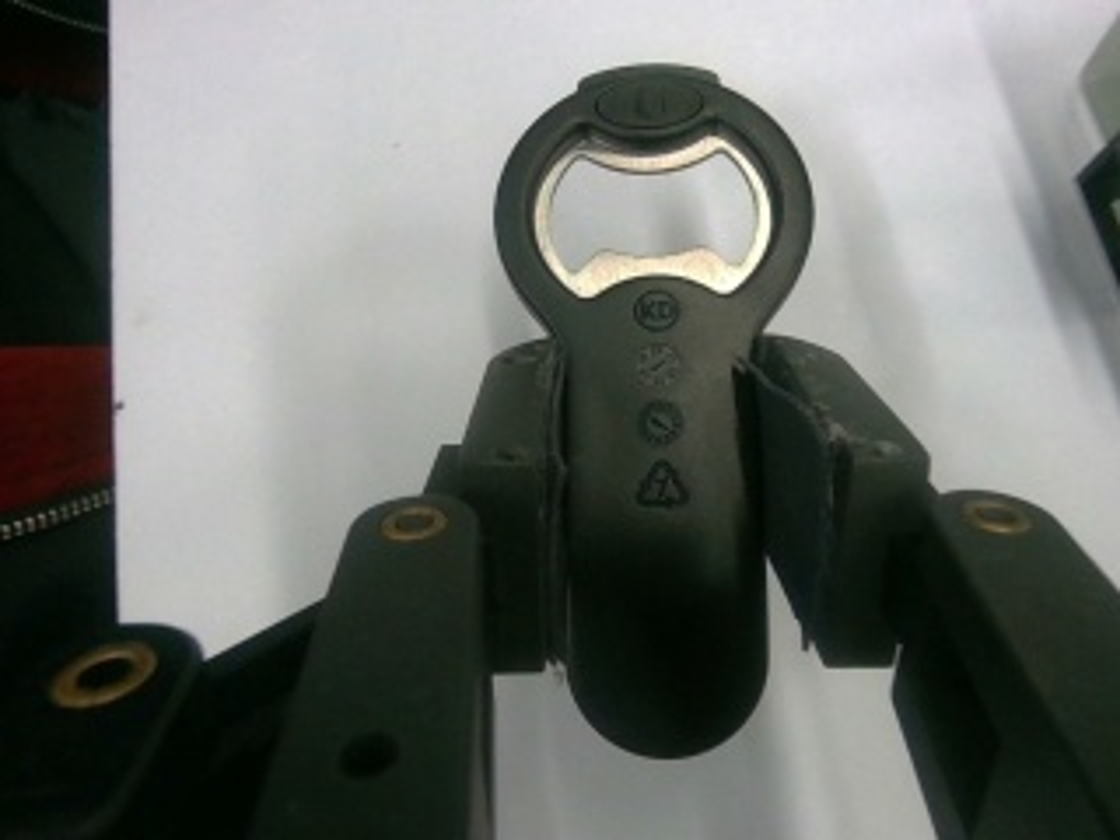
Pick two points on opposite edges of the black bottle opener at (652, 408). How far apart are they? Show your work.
Actual size ≈ 8.5 cm
Opposite edges: (652, 68), (652, 754)
Size in pixels = 754 - 68 = 686 px
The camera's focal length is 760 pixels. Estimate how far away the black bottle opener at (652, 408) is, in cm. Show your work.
Distance from the camera = focal length · actual size / size in pixels = 760 · 8.5 / 686 = 9.4 cm
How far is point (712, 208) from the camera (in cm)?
15.3
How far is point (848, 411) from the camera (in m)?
0.078
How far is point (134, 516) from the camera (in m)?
0.151
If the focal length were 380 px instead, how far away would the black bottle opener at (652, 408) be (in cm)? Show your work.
Distance from the camera = focal length · actual size / size in pixels = 380 · 8.5 / 686 = 4.7 cm
